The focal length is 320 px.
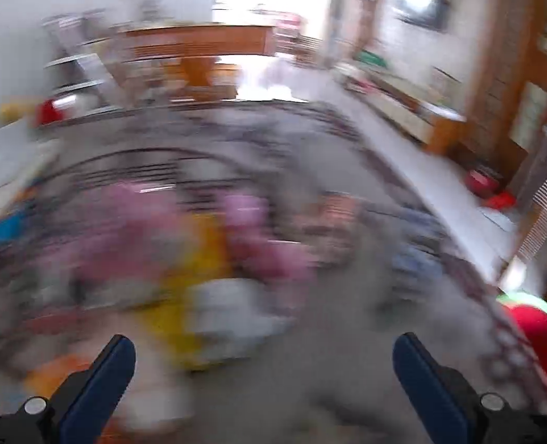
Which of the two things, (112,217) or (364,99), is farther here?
(364,99)

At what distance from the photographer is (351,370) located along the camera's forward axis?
24.5cm

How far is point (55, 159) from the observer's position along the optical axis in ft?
1.626

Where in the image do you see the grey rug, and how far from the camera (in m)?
[320, 414], 0.213 m

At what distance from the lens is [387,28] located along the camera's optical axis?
10.377 feet

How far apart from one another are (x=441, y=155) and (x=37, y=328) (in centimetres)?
290.6

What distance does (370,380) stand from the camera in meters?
0.237

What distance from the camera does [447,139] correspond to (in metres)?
2.397

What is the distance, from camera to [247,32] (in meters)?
0.689

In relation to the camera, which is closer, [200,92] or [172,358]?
[172,358]

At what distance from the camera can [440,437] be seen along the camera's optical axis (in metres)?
0.062

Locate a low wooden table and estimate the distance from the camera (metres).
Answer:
(195, 44), 0.685 metres

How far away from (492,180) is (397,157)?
765 millimetres

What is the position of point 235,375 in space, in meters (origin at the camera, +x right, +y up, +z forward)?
(-0.031, -0.123, 0.235)

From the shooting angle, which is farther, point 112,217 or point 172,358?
point 172,358

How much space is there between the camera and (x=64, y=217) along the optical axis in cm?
37.0

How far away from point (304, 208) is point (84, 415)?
37.1cm

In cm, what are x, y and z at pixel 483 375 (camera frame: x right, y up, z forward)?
(20.6, -14.3, 23.5)

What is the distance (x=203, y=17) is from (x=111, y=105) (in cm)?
288.5
